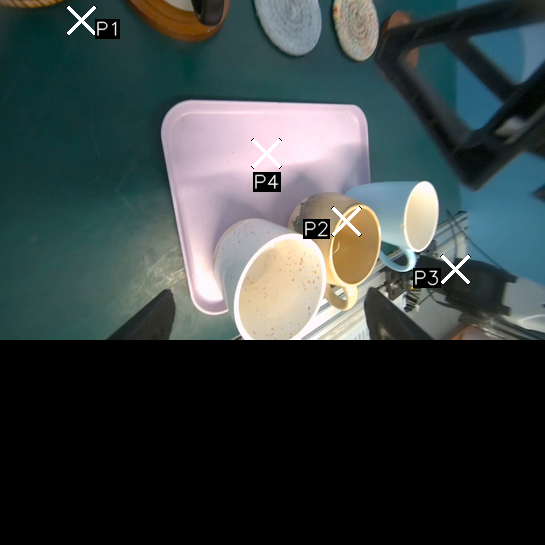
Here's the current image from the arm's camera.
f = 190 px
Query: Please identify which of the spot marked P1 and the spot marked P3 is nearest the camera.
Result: the spot marked P1
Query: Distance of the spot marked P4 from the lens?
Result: about 24.4 cm
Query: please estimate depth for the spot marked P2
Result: about 24.1 cm
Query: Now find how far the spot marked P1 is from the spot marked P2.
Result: about 31.7 cm
